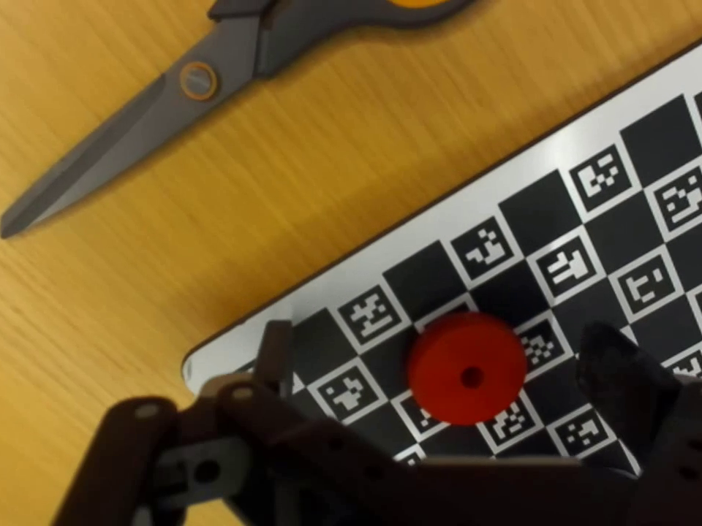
Operator: I'd like to know the distance between the point at (243, 324) and the point at (70, 421). Report lengths in inches.
Robot: Estimated: 3.2 in.
Operator: which one closer to camera, the point at (70, 421) or the point at (641, 440)?
Robot: The point at (641, 440), it seems.
Operator: Tell me the distance from the viewpoint to the point at (243, 324). Report lengths in inches.
Robot: Its depth is about 6.3 in.
Operator: What's the camera's distance to the point at (210, 186), in inches?
Robot: Close to 6.4 in.
